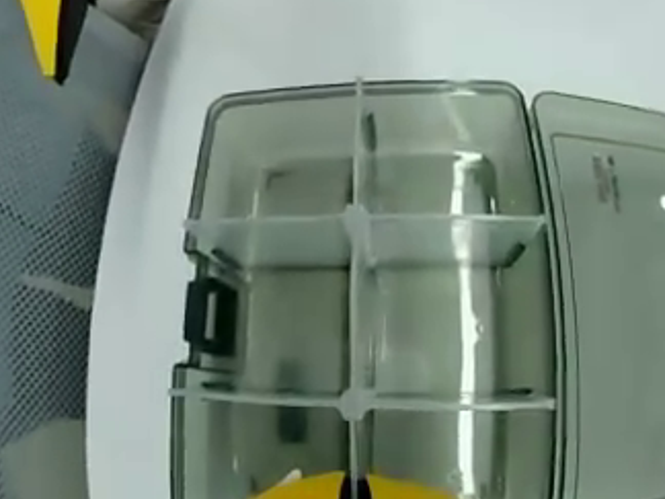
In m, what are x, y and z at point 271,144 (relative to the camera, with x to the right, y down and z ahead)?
(-0.025, -0.044, 0.177)

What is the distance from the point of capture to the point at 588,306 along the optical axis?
4.93 inches

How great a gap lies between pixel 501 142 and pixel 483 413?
103mm

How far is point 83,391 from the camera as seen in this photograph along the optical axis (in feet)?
0.71

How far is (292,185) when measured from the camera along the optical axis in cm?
18.6

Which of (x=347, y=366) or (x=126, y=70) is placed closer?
(x=347, y=366)

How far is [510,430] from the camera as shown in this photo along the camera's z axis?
13.8 centimetres

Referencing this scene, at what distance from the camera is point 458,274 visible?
6.42 inches

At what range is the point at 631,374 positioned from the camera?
0.12m

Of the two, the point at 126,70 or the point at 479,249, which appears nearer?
the point at 479,249

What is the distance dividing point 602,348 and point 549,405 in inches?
1.58

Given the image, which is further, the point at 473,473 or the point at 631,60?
the point at 631,60

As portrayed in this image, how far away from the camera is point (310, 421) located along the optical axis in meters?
0.15

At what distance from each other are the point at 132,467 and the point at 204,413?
0.225 ft

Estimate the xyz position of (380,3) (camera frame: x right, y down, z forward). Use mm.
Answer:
(25, -140, 216)

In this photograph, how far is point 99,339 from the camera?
0.598 feet

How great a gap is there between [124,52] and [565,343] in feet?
0.91
